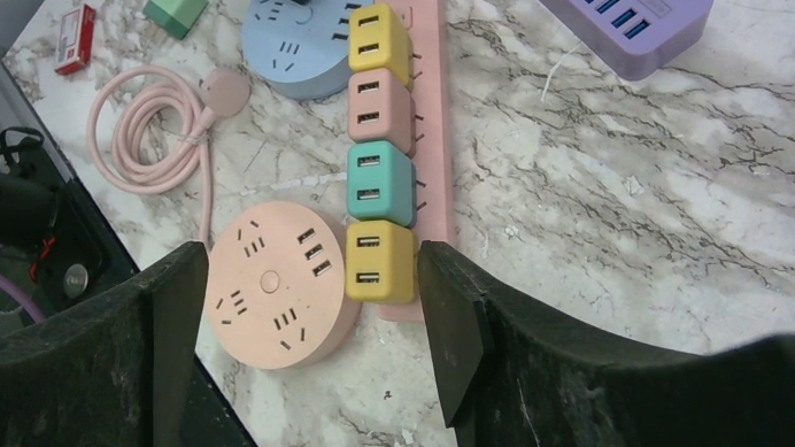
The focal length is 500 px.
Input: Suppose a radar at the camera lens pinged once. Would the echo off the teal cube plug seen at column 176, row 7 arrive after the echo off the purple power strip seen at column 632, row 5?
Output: yes
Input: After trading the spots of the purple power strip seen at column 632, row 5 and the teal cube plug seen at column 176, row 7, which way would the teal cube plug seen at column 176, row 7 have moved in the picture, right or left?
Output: right
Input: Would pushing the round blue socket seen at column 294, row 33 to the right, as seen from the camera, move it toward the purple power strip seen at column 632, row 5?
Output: yes
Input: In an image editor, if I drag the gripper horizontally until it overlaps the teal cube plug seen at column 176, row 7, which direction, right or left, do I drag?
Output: left
